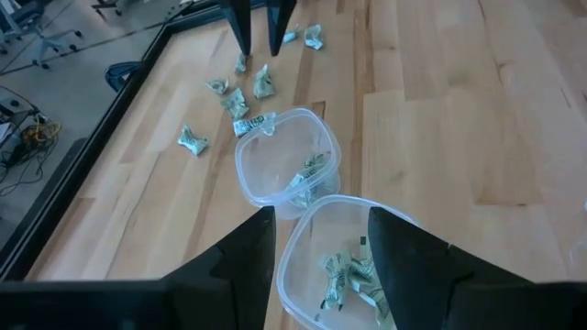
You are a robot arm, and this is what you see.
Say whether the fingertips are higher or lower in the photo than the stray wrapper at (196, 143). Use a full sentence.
The fingertips are lower in the photo.
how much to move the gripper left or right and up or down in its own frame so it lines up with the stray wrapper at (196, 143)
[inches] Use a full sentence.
Aligning the claw with the stray wrapper at (196, 143) in the gripper's frame takes 5.4 inches left and 1.7 inches down.
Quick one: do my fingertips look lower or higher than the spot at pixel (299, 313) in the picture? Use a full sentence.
In the picture, the fingertips appear higher than the spot at pixel (299, 313).
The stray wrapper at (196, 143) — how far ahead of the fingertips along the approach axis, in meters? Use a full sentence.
Along the tool axis, the stray wrapper at (196, 143) sits beyond the tool tip by 0.264 meters.
